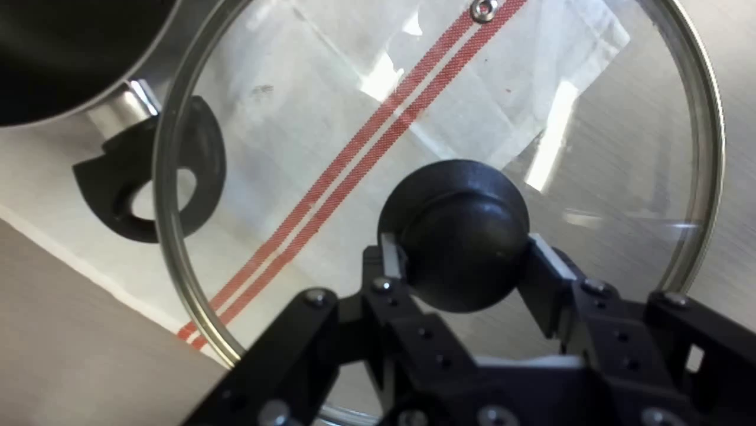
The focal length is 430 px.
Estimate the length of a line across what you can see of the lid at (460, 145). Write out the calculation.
True size ≈ 25.4 cm
Edges: (154, 193), (720, 105)
Size in pixels = √((720 − 154)² + (193 − 105)²) = 573 px
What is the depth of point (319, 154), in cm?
31.2
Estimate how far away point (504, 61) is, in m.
0.284
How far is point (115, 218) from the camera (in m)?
0.217
